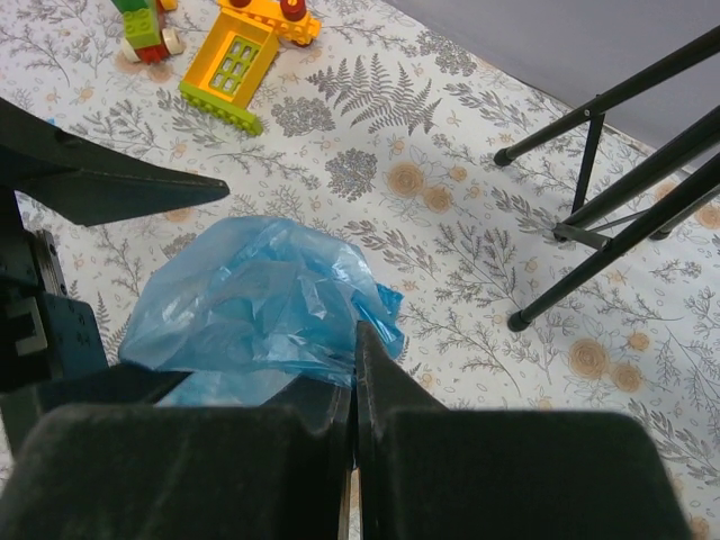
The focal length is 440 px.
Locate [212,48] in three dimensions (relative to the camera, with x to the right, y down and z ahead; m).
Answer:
(-0.169, -0.258, 0.499)

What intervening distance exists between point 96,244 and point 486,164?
1.420ft

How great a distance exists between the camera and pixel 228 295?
6.73 inches

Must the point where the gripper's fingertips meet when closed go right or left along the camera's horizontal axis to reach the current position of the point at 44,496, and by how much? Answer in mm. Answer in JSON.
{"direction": "left", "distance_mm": 20}

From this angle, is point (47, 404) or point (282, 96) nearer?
point (47, 404)

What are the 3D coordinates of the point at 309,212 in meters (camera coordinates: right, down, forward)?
(-0.054, -0.068, 0.477)

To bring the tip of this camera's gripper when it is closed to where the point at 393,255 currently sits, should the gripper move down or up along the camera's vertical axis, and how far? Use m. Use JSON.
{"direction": "up", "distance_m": 0.039}

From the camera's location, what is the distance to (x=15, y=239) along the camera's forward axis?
0.534ft

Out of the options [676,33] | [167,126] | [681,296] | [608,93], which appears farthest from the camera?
[167,126]

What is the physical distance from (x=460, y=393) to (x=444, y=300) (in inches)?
3.64

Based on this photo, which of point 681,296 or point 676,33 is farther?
point 681,296

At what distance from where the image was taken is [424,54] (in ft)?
1.706

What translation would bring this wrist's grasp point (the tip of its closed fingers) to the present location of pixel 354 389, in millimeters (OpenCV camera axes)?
(0, 4, -59)

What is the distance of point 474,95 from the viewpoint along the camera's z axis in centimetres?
50.7

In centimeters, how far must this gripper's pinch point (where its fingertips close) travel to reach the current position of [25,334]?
13.1

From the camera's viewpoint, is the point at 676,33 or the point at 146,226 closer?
the point at 676,33

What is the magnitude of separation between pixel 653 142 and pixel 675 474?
348 millimetres

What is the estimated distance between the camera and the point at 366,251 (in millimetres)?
466

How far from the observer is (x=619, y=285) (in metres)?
0.455

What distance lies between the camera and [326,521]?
62mm

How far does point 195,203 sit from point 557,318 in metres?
0.369

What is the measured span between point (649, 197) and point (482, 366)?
0.869ft

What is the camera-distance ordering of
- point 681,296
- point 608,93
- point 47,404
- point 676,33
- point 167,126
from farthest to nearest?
1. point 167,126
2. point 681,296
3. point 676,33
4. point 608,93
5. point 47,404

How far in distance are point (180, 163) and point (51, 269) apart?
1.042ft

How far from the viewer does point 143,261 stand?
46.7 centimetres

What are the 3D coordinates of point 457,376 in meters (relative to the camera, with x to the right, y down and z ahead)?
(0.096, 0.100, 0.436)

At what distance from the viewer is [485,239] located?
468mm
